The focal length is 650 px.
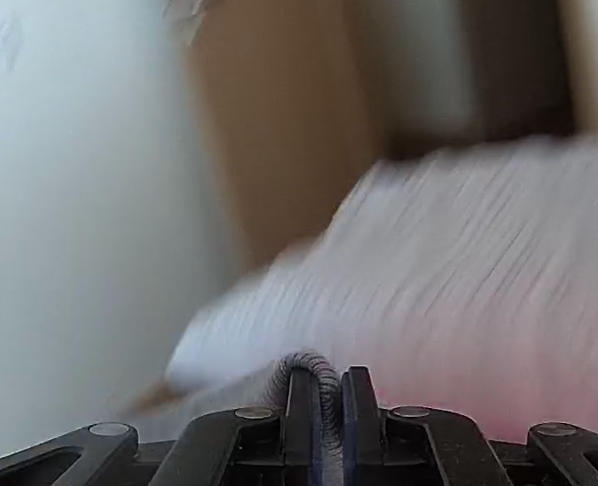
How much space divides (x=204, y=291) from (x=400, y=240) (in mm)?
977

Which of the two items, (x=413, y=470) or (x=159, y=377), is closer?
(x=413, y=470)

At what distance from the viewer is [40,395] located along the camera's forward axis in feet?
4.461

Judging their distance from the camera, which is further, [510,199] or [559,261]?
[510,199]

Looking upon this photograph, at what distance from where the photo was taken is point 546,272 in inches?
24.92

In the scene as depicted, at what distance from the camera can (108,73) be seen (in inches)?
58.07

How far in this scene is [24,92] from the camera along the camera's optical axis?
51.89 inches

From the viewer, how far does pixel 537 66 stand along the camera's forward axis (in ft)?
9.868

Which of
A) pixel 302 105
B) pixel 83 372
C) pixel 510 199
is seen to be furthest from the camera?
pixel 302 105

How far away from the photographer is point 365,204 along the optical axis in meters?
1.017

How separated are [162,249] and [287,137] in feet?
1.562

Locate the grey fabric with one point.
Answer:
[321, 380]

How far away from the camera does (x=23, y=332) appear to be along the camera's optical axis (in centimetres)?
132.9

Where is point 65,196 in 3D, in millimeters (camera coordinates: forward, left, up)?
(1402, 516, 100)

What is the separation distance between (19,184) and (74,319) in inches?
12.79

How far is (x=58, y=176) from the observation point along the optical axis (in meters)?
1.388

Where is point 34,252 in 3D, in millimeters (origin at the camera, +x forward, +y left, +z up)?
(1348, 568, -23)

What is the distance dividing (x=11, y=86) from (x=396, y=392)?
1.102 m
